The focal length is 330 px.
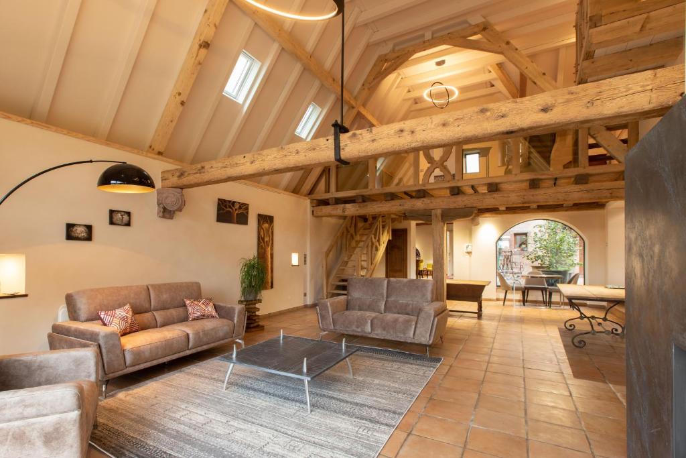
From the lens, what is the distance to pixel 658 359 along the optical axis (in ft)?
4.54

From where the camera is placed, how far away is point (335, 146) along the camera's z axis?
11.0 ft

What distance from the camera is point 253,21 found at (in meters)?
4.50

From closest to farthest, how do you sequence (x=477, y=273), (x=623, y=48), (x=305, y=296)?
(x=623, y=48), (x=305, y=296), (x=477, y=273)

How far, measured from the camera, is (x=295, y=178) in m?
7.52

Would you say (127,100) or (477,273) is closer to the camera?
(127,100)

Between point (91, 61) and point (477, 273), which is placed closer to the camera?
point (91, 61)

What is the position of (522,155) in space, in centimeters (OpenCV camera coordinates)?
(330, -135, 614)

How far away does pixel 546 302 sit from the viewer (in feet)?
29.2

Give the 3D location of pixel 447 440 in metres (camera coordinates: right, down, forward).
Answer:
(0.75, 1.51, 2.39)

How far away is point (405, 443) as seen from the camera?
2346 mm

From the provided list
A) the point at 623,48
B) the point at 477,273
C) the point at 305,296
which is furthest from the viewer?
the point at 477,273

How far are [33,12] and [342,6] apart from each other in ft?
9.67

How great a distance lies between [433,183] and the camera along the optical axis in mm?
6695

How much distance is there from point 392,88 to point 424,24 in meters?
2.36

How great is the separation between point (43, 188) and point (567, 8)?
7.88m

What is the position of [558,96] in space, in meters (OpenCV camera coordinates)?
(1.62, -1.00, 2.52)

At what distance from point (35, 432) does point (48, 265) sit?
9.23 ft

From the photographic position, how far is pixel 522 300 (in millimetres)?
9070

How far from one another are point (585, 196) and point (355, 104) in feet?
15.2

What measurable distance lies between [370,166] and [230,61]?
367 cm

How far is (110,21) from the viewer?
3.50m

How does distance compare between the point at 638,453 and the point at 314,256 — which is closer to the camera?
the point at 638,453
